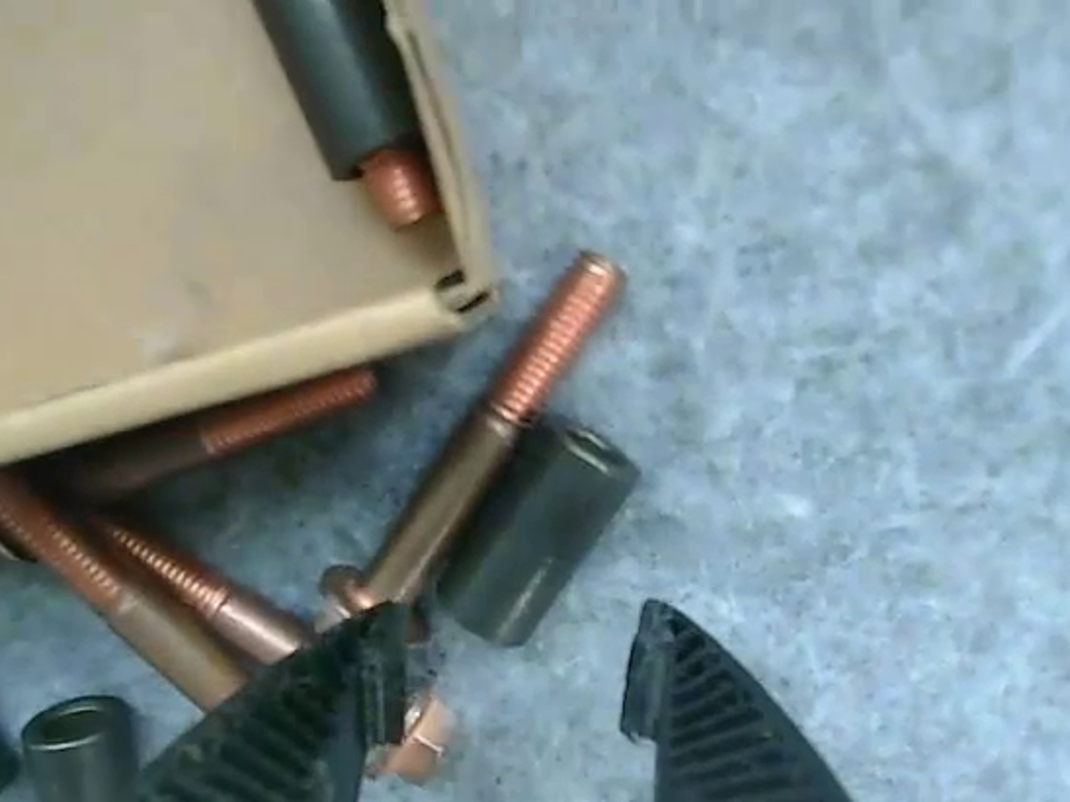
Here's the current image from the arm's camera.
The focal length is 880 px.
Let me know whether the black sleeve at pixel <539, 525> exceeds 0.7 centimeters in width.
Yes
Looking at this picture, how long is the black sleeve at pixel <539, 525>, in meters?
Roughly 0.037 meters
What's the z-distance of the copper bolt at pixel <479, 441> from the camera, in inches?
Roughly 5.4 inches
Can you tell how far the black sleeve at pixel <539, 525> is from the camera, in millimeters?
Roughly 134 millimeters
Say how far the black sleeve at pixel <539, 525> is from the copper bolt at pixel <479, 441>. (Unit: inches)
Roughly 0.6 inches
